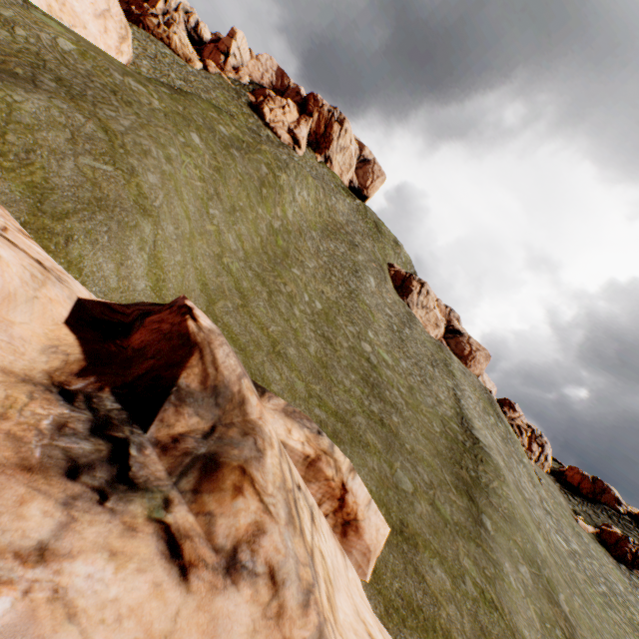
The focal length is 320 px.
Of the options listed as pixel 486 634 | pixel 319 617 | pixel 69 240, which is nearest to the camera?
pixel 319 617

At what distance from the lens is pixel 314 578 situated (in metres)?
5.86

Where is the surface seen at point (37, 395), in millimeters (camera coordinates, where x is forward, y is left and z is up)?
(5684, 5018, -1359)

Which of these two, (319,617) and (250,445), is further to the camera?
(250,445)

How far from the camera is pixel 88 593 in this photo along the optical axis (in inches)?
148

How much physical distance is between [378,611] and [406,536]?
13.0ft

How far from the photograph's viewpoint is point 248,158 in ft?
93.4

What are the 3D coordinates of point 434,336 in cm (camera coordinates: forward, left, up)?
(5338, -1927, -292)

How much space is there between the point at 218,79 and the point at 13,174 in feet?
198

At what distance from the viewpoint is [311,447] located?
386 inches

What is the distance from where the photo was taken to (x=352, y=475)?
1036cm

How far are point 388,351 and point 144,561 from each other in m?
28.5

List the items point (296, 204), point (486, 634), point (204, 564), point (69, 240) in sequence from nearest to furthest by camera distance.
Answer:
point (204, 564) < point (69, 240) < point (486, 634) < point (296, 204)

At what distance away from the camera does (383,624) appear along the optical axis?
9453mm

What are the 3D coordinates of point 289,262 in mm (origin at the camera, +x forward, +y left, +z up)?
(27422, 2614, 4927)

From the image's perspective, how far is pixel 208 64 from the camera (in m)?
54.5

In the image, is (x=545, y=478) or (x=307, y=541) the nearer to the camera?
(x=307, y=541)

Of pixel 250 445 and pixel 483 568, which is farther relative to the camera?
pixel 483 568

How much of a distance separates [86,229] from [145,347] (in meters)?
5.08

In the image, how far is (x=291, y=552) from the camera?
575 cm

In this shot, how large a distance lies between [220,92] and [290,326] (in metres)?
51.0

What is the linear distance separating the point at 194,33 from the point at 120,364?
3365 inches

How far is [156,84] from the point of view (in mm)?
23406
